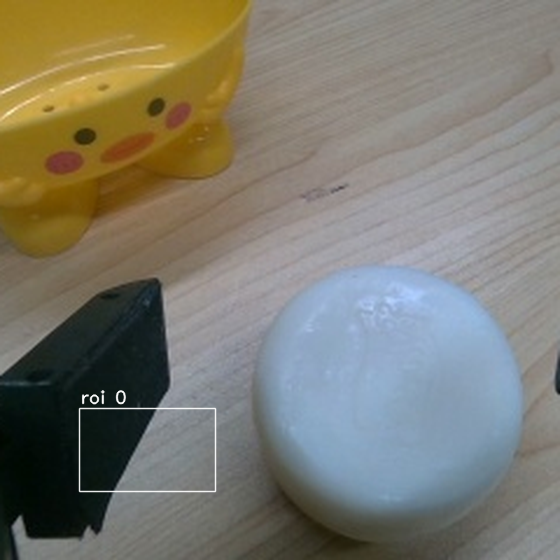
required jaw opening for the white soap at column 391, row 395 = 61 millimetres
